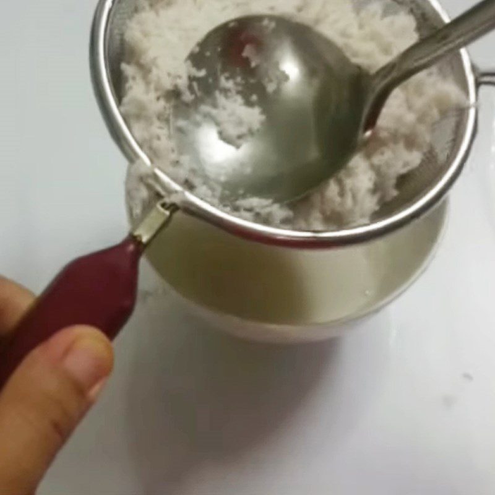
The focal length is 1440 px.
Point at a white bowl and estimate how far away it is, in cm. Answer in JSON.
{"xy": [290, 278], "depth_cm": 61.1}
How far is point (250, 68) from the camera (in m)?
0.591
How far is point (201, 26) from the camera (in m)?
0.597
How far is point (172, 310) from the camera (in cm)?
62.4
